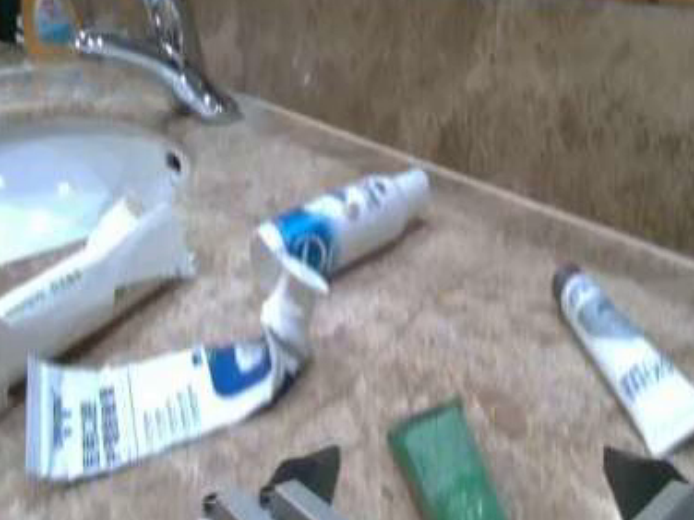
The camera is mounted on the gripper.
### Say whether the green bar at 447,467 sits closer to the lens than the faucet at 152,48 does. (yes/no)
yes

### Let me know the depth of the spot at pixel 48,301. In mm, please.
approx. 346 millimetres

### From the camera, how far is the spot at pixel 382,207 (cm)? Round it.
approx. 42 centimetres

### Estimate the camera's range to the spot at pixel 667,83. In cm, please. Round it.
approx. 36 centimetres

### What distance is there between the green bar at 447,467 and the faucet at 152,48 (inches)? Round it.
approx. 24 inches

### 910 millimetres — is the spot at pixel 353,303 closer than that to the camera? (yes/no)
yes

